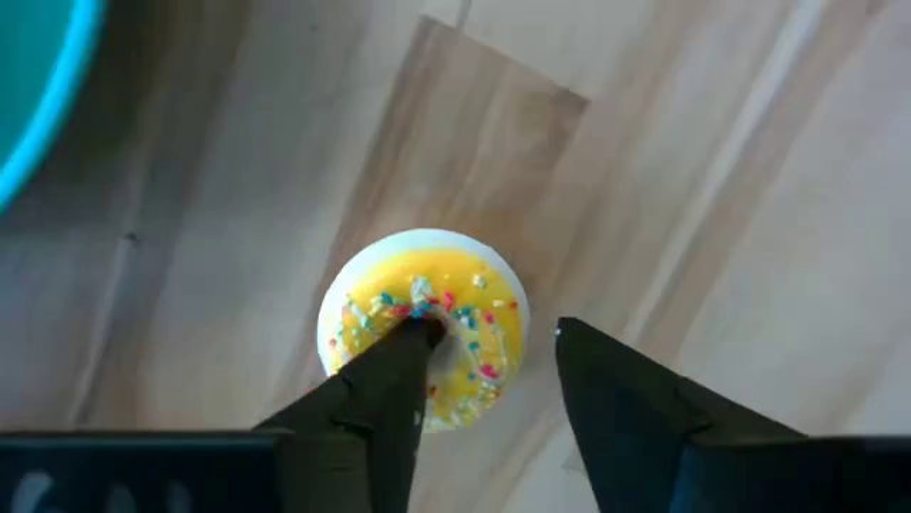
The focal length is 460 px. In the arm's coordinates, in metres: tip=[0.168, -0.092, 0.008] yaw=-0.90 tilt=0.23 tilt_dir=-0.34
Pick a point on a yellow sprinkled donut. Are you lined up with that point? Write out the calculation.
Yellow sprinkled donut: at (424, 272)
Spot straight below the gripper: (501, 342)
Gap right in the picture ≈ -0.018 m
Gap up in the picture ≈ 0.019 m
Picture right, in the arm's axes = (cos(yaw), sin(yaw)) = (cos(-0.90), sin(-0.90)) = (0.622, -0.783)
Picture up, in the arm's axes = (-sin(yaw), cos(yaw)) = (0.783, 0.622)
Move = gap right * picture right + gap up * picture up = -0.018 * (0.622, -0.783) + 0.019 * (0.783, 0.622) = (0.004, 0.026) m
New position = tip + move = (0.168, -0.092) + (0.004, 0.026) = (0.172, -0.066) m
Distance to move = sqrt(0.004^2 + 0.026^2) = 0.026 m
Lined up (within 0.02 m)? 0.026 >= 0.02, so no
